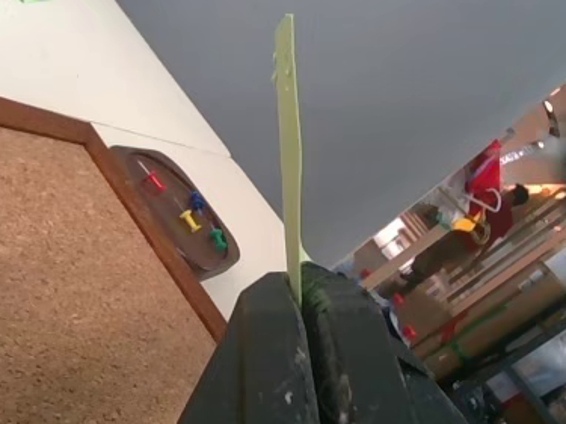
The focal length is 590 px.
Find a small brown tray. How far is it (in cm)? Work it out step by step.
Location: (129, 162)
Opposite edges: (129, 147), (226, 270)
Size in the image = sqrt((226 - 129)^2 + (270 - 147)^2) = 157 px
Physical size: about 9.3 cm
Distance = focal length * physical size / size in the image = 590 * 9.3 / 157 = 34.9 cm
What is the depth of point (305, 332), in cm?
7.3
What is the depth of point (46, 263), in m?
0.206
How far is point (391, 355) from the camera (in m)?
0.066
